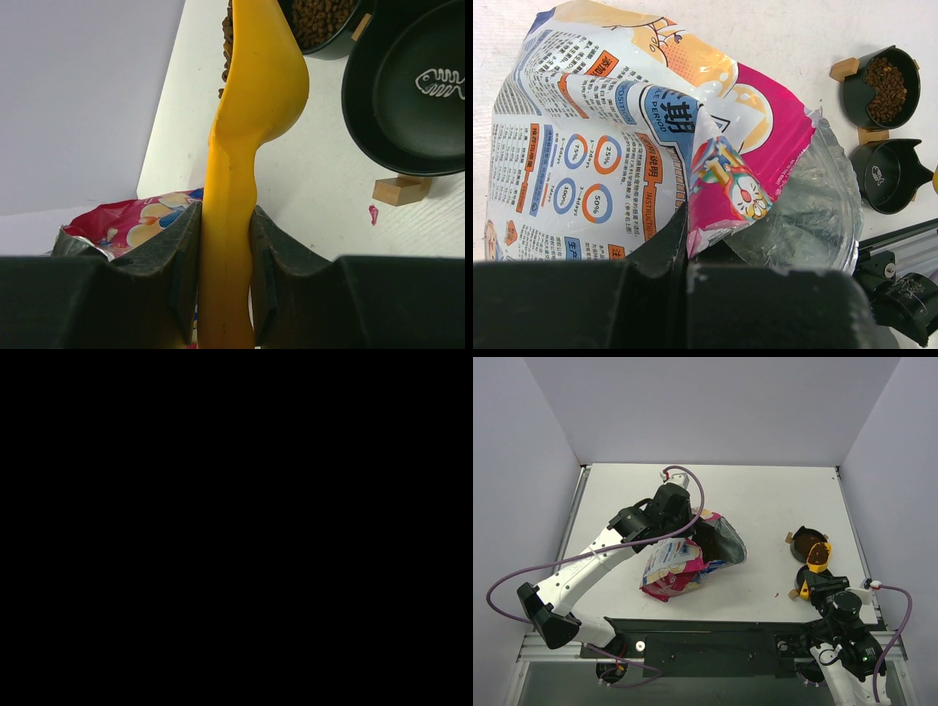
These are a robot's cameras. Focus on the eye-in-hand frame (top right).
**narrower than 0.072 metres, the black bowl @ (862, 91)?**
No.

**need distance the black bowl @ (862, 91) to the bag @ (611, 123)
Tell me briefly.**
A straight line from the black bowl @ (862, 91) to the bag @ (611, 123) would be 0.410 metres long.

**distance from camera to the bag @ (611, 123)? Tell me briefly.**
The bag @ (611, 123) is at a depth of 0.174 metres.

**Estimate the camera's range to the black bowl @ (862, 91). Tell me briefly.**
From where the picture was taken, the black bowl @ (862, 91) is about 0.436 metres away.

